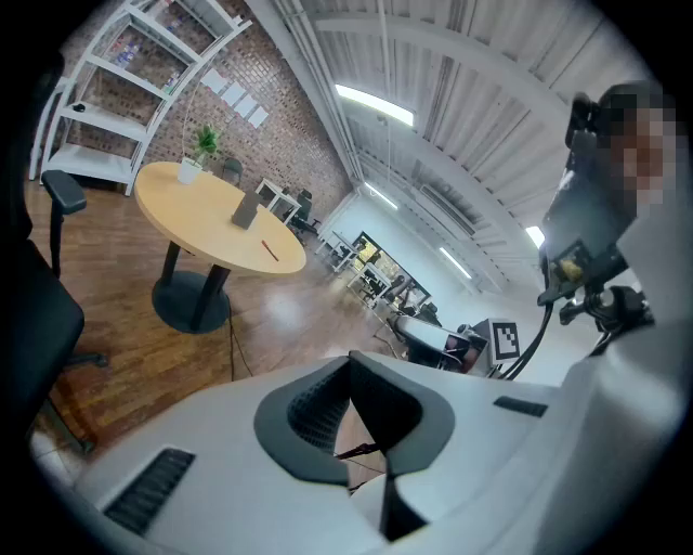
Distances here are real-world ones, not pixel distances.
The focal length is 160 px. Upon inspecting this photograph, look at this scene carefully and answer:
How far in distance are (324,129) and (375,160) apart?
1260 mm

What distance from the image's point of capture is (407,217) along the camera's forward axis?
14.222ft

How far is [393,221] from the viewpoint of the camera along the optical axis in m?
4.508

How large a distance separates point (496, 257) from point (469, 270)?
47.02 inches

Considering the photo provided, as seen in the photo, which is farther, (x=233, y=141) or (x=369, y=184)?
(x=369, y=184)

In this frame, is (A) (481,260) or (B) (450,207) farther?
(A) (481,260)

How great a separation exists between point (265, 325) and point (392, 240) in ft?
13.637

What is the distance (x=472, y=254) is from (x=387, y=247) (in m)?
2.250

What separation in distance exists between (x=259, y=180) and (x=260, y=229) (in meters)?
2.451

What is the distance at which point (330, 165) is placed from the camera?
354.0 centimetres

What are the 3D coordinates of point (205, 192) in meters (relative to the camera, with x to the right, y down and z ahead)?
(-0.661, -0.397, 0.574)

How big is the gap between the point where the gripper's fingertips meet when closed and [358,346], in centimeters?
205.4

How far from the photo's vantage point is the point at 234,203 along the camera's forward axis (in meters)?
0.752

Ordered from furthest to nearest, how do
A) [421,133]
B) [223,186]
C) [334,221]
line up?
[334,221]
[421,133]
[223,186]

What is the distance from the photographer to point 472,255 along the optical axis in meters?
3.190

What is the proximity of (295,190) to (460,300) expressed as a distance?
17.164 feet

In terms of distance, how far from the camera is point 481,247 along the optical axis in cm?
302.9

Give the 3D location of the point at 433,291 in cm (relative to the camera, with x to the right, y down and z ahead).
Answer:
(252.0, 41.2, 434.7)

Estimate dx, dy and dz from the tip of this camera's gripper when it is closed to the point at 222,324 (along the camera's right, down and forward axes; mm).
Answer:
(-818, 262, 792)

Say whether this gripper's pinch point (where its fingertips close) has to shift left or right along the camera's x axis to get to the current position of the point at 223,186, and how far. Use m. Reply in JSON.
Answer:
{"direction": "left", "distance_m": 0.770}

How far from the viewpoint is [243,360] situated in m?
0.837

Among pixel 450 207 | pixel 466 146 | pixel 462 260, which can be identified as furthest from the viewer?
pixel 462 260

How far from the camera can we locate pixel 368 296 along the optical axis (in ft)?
12.892

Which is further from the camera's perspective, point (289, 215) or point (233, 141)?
point (289, 215)

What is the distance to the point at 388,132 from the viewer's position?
6.313 ft

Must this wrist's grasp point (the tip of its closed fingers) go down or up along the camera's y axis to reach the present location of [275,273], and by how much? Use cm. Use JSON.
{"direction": "up", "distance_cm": 6.4}

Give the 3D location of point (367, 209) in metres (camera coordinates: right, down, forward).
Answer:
(0.654, -2.018, 4.680)
